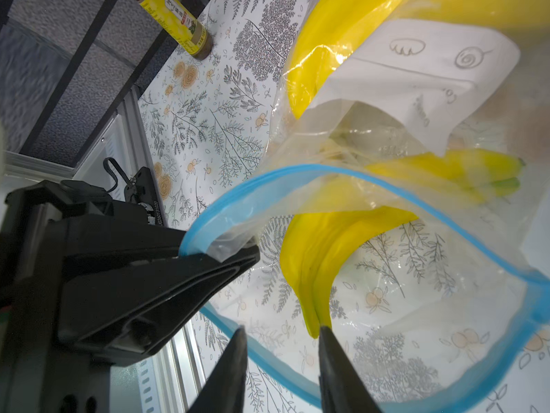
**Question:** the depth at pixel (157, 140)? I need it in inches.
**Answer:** 16.4 in

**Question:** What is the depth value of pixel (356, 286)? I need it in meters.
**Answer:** 0.203 m

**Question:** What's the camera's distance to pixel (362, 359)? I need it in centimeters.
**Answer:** 19.1 cm

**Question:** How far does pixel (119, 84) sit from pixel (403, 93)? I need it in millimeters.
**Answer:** 583 mm

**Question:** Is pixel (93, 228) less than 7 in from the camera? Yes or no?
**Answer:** yes

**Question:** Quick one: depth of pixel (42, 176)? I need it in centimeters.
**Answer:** 54.6 cm

